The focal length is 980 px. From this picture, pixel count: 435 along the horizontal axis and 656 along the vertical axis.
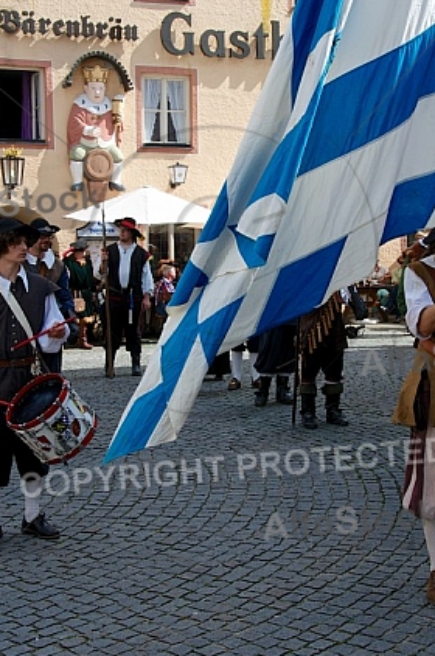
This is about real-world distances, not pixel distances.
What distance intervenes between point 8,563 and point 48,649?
1.24 metres

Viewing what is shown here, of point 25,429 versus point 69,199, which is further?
point 69,199

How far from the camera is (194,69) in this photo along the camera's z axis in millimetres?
21664

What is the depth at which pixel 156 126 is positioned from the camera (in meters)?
21.6

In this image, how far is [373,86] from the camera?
3868 mm

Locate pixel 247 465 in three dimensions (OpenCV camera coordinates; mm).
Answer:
(224, 1012, 7304)

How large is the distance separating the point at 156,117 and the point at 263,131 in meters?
18.1

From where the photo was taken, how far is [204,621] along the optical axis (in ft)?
14.6

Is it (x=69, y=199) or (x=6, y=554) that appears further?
(x=69, y=199)

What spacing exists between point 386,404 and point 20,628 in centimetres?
601

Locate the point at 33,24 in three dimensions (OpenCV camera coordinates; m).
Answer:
(-3.80, -6.26, 20.03)

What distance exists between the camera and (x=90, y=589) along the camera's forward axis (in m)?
4.91

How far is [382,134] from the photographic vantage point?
3.88 meters

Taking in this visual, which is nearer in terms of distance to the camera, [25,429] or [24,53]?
[25,429]

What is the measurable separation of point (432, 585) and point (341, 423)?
4.32 m

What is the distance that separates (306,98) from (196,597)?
241 centimetres

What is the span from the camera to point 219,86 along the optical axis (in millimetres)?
22001

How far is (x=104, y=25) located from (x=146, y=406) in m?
18.2

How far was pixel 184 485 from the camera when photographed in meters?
6.81

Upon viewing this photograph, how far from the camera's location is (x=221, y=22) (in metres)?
21.8

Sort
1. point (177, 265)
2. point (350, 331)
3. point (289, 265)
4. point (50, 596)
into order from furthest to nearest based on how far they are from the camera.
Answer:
point (177, 265)
point (350, 331)
point (50, 596)
point (289, 265)

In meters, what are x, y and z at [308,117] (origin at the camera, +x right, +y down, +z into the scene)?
(0.36, -0.82, 3.82)

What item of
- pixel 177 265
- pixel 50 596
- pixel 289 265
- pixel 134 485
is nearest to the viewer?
pixel 289 265
